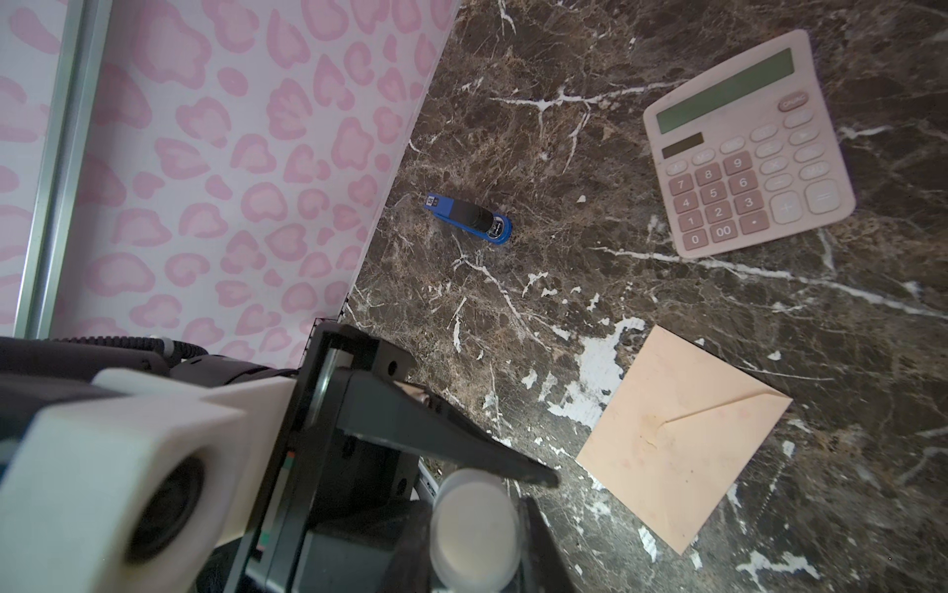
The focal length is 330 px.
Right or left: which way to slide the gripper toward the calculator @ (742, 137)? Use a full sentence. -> With respect to the fingers, the calculator @ (742, 137) is located on the right.
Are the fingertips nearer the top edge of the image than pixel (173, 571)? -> Yes.
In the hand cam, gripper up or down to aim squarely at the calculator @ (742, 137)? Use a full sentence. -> Per the wrist feed, pointing the jaws at the calculator @ (742, 137) needs a move up.
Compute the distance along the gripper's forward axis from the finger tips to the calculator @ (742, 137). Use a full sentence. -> Ignoring sideways offset, the calculator @ (742, 137) is ahead of the fingertips along the tool axis by 25.0 centimeters.
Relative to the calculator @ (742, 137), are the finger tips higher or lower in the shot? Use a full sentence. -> The finger tips are lower in the shot.
